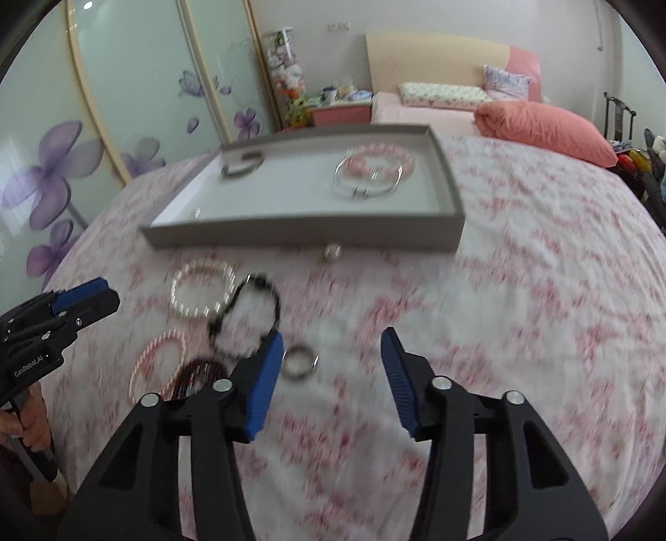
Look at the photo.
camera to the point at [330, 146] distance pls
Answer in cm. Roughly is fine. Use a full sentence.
The z-distance from the camera to the point at [330, 146] is 33 cm.
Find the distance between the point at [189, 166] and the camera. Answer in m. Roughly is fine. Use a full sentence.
Along the camera's viewing axis, the point at [189, 166] is 0.43 m out.
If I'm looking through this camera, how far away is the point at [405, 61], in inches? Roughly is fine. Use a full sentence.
The distance between the lens and the point at [405, 61] is 56 in.
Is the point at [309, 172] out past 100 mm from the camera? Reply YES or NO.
YES
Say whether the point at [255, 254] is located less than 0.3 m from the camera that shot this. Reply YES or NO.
YES
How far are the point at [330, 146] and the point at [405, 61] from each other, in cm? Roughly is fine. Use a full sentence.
Taking depth into account, the point at [330, 146] and the point at [405, 61] are 190 cm apart.
